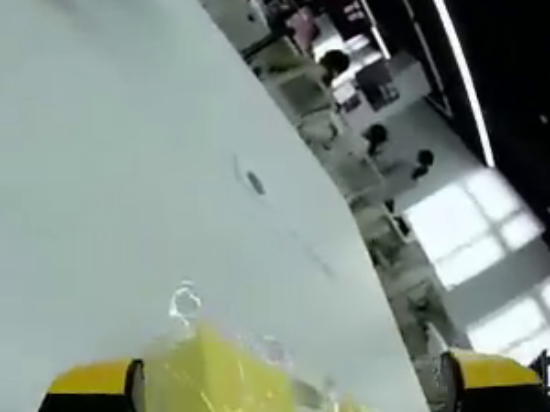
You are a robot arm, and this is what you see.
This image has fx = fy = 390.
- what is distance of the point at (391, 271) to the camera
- It's about 520.7 cm away.
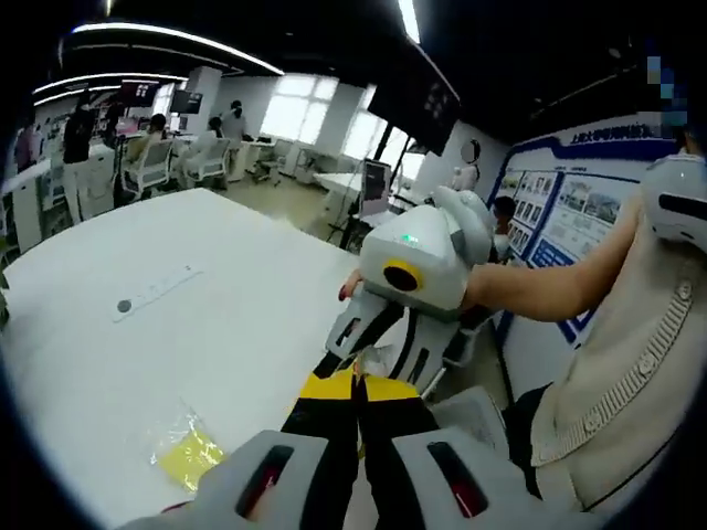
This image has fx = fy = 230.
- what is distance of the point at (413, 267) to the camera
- It's about 12.7 cm away.
